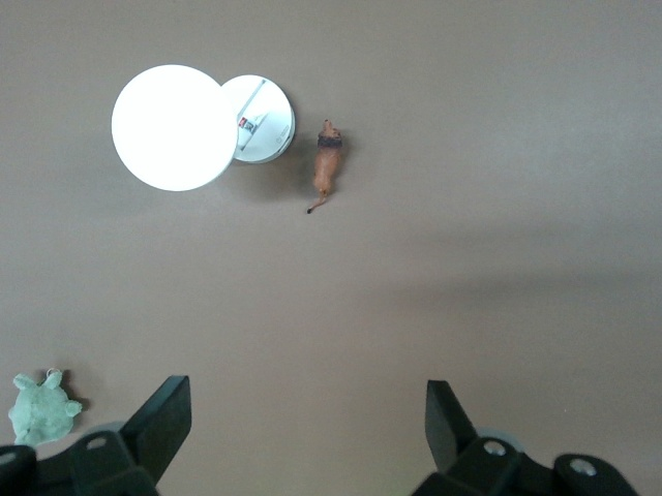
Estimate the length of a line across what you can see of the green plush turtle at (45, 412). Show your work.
True size ≈ 9.8 cm
Endpoints: (38, 381), (52, 442)
Apparent size = √((52 - 38)² + (442 - 381)²) = 63 px
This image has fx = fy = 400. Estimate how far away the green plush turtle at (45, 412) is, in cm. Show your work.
Depth = focal length · true size / apparent size = 400 · 9.8 / 63 = 62.2 cm
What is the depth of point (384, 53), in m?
0.57
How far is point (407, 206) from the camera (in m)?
0.60
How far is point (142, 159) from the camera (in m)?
0.38
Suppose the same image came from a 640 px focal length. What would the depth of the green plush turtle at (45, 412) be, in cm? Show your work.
Depth = focal length · true size / apparent size = 640 · 9.8 / 63 = 99.6 cm
